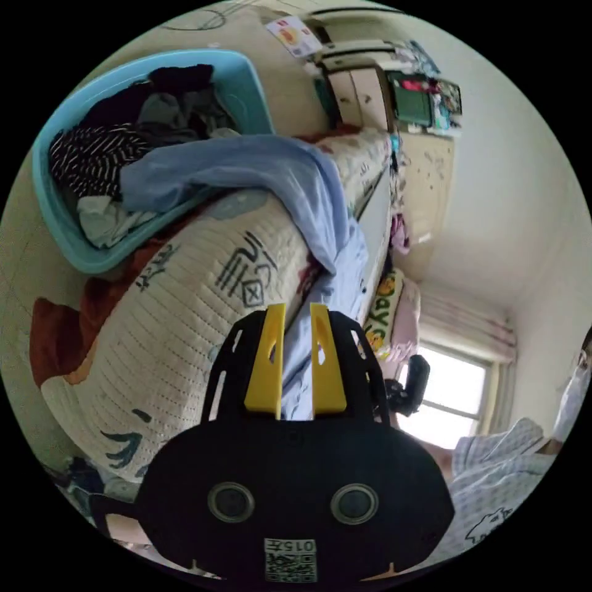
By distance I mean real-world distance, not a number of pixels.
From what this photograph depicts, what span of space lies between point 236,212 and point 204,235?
0.158 ft

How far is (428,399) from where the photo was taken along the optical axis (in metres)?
1.591

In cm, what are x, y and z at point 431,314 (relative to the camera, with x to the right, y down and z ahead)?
(172.2, 16.1, 182.3)

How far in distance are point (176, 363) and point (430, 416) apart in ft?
8.488

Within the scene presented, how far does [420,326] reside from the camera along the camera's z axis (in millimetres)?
1799

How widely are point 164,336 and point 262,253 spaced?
0.426ft

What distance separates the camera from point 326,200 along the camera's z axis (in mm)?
265

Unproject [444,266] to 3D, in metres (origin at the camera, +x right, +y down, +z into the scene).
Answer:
(2.004, -0.491, 1.816)

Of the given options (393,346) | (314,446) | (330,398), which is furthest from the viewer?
(393,346)

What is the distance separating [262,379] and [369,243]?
0.696m

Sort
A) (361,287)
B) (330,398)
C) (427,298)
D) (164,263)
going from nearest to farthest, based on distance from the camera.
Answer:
(330,398) → (164,263) → (361,287) → (427,298)

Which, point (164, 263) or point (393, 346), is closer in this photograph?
point (164, 263)

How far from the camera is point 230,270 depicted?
16.3 cm

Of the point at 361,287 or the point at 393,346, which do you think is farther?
the point at 393,346

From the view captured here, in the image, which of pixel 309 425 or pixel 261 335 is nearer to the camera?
pixel 309 425

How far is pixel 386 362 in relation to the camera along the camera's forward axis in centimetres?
180.4

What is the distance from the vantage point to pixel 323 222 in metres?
0.266

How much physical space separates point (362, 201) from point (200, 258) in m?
0.527

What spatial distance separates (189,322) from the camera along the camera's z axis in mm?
134

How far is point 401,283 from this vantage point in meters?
1.640

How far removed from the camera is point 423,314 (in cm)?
186.6

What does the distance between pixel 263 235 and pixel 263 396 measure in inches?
6.75

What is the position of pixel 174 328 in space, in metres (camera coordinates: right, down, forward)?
(-0.105, 0.022, 0.124)
